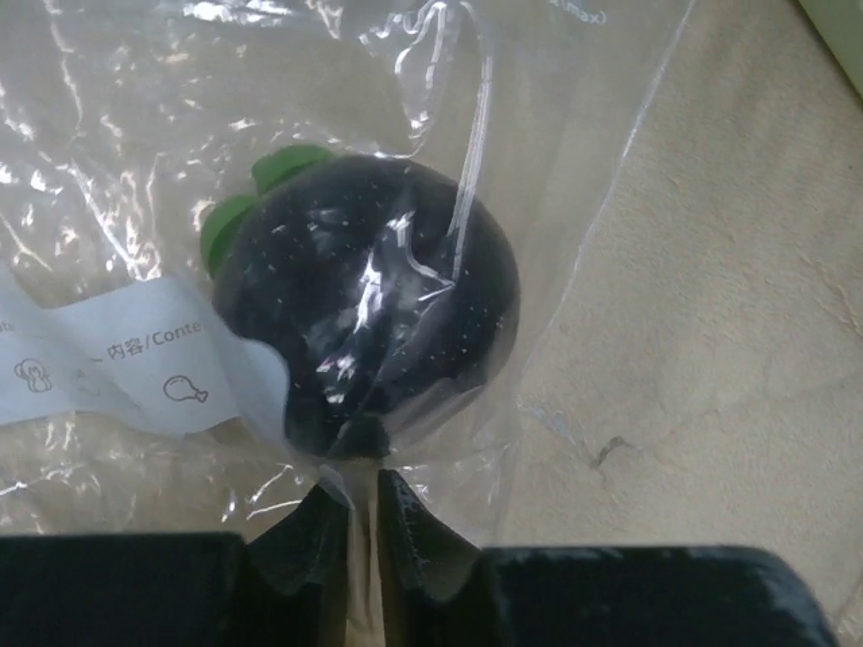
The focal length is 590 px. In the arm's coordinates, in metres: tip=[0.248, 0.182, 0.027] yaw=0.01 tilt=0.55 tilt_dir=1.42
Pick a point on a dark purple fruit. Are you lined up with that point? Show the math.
Dark purple fruit: pixel (371, 324)
Going straight down, the gripper lands at: (356, 441)
Error right in the image ≈ -0.002 m
Error up in the image ≈ 0.045 m
Image right, in the arm's axes = (cos(yaw), sin(yaw)) = (cos(0.01), sin(0.01)) = (1.000, 0.010)
Image up, in the arm's axes = (-sin(yaw), cos(yaw)) = (-0.010, 1.000)
Move = error right × image right + error up × image up = -0.002 × (1.000, 0.010) + 0.045 × (-0.010, 1.000) = (-0.002, 0.045) m
Goal = tip + move = (0.248, 0.182) + (-0.002, 0.045) = (0.246, 0.227) m
Length of the move = √((-0.002)² + 0.045²) = 0.045 m
Lined up (within 0.02 m)? 0.045 ≥ 0.02, so no
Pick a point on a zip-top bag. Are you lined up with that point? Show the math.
Zip-top bag: pixel (61, 202)
Going straight down, the gripper lands at: (356, 441)
Error right in the image ≈ -0.075 m
Error up in the image ≈ 0.068 m
Image right, in the arm's axes = (cos(yaw), sin(yaw)) = (cos(0.01), sin(0.01)) = (1.000, 0.010)
Image up, in the arm's axes = (-sin(yaw), cos(yaw)) = (-0.010, 1.000)
Move = error right × image right + error up × image up = -0.075 × (1.000, 0.010) + 0.068 × (-0.010, 1.000) = (-0.076, 0.067) m
Goal = tip + move = (0.248, 0.182) + (-0.076, 0.067) = (0.172, 0.249) m
Length of the move = √((-0.076)² + 0.067²) = 0.101 m
Lined up (within 0.02 m)? 0.101 ≥ 0.02, so no
